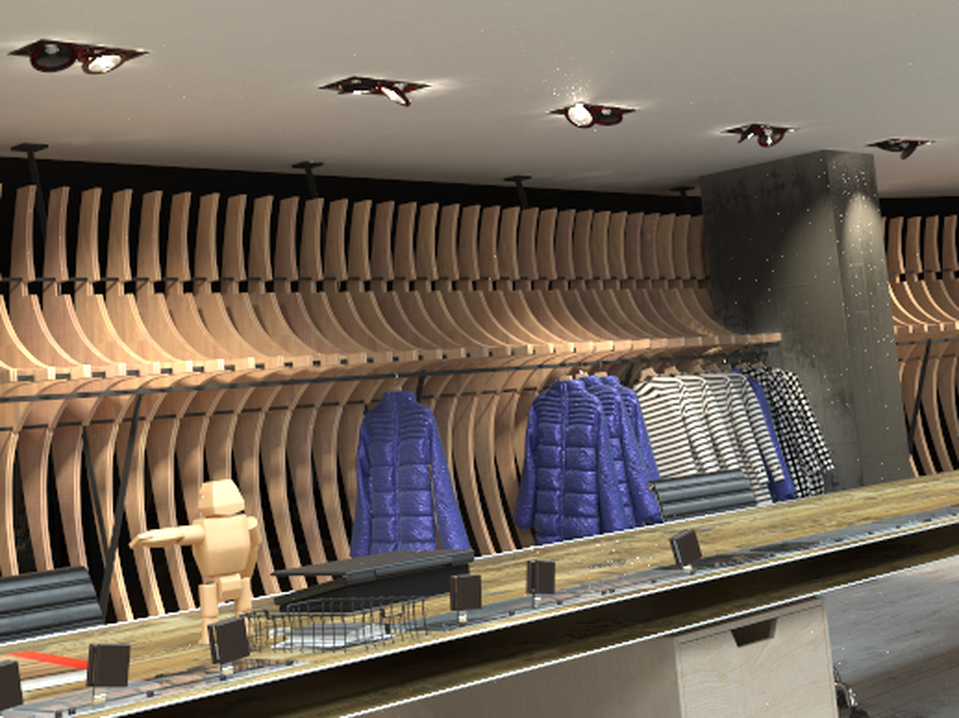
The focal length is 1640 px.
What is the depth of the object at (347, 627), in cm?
289.3
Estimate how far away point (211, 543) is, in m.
3.047
